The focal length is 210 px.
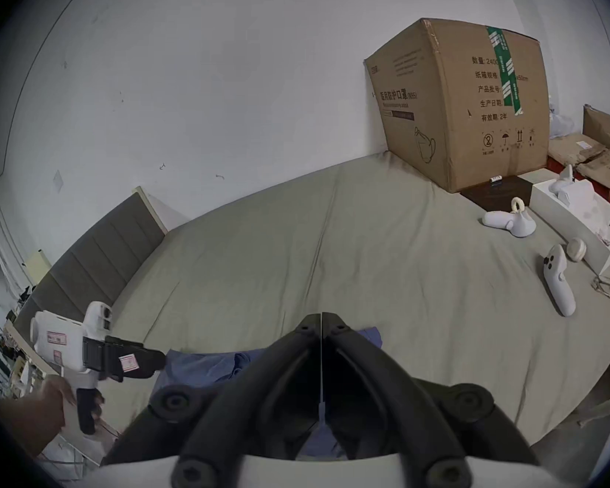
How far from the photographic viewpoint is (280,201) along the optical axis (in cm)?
86.6

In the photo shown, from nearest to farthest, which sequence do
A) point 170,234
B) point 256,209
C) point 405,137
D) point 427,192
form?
point 427,192
point 405,137
point 256,209
point 170,234

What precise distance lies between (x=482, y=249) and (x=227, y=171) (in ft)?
3.826

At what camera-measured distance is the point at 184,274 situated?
2.205 ft

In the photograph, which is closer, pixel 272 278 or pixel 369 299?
pixel 369 299

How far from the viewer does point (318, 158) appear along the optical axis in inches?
40.67

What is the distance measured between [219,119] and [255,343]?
104.5 cm

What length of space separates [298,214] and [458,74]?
0.650 meters

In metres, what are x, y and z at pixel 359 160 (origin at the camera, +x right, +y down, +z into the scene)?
(0.269, -0.416, 0.970)

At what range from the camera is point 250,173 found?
108.2cm

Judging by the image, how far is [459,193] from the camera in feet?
1.585

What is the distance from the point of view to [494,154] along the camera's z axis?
0.408 meters

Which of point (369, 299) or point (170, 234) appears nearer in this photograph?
point (369, 299)

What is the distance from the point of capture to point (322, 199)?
0.744 meters

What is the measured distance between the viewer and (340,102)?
0.856 metres

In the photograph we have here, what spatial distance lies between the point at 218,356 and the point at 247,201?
0.836m

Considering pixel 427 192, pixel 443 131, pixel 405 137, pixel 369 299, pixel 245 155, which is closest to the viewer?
pixel 369 299

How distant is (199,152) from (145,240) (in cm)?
63.8

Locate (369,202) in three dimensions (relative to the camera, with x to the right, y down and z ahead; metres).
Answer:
(0.196, -0.124, 0.606)

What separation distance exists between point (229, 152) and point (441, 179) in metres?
1.001

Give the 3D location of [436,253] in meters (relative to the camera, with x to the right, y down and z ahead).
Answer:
(0.263, 0.023, 0.366)

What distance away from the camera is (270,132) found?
951mm

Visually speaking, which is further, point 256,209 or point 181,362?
point 256,209
